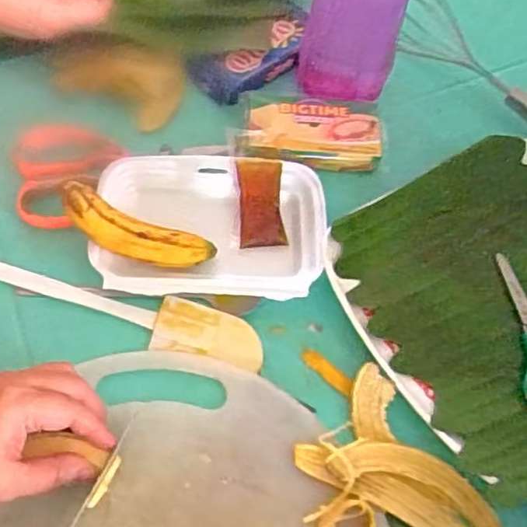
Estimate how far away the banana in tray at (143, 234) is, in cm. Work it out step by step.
Edge pixels: (62, 191), (212, 258)
Real size ≈ 12.7 cm
Size in pixels = √((212 - 62)² + (258 - 191)²) = 164 px
Focal length ≈ 590 px
Depth = focal length × real size / size in pixels = 590 × 12.7 / 164 = 45.7 cm
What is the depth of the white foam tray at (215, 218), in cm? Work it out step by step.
Edge pixels: (87, 243), (325, 251)
Real size ≈ 19.3 cm
Size in pixels = √((325 - 87)² + (251 - 243)²) = 238 px
Depth = focal length × real size / size in pixels = 590 × 19.3 / 238 = 47.8 cm
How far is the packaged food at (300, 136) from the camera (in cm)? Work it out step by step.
Edge pixels: (235, 139), (381, 154)
Real size ≈ 12.9 cm
Size in pixels = √((381 - 235)² + (154 - 139)²) = 147 px
Depth = focal length × real size / size in pixels = 590 × 12.9 / 147 = 51.8 cm
